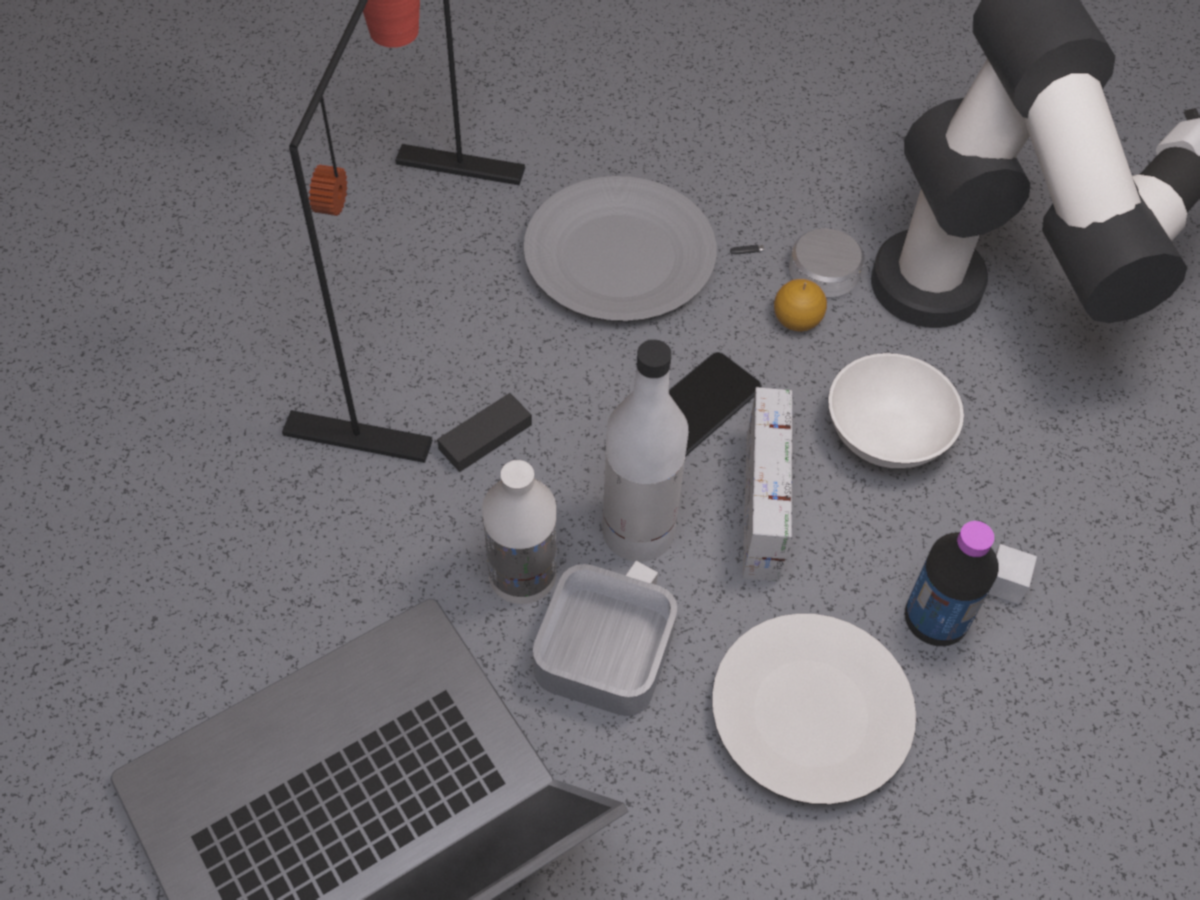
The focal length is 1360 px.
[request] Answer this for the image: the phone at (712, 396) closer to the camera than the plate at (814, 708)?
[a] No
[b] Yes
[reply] [a]
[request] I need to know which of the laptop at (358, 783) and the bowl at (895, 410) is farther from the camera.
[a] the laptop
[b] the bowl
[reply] [b]
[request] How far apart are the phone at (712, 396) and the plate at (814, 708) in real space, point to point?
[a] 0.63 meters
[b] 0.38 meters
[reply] [b]
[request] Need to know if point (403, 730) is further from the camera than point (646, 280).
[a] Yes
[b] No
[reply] [b]
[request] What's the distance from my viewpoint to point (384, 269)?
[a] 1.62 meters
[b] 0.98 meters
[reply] [a]
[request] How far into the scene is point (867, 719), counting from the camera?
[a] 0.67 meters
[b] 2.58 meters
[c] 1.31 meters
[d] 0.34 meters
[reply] [c]
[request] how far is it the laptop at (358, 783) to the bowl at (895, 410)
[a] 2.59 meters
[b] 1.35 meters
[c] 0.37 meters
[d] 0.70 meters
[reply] [d]
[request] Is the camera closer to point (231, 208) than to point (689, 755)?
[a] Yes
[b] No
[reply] [b]
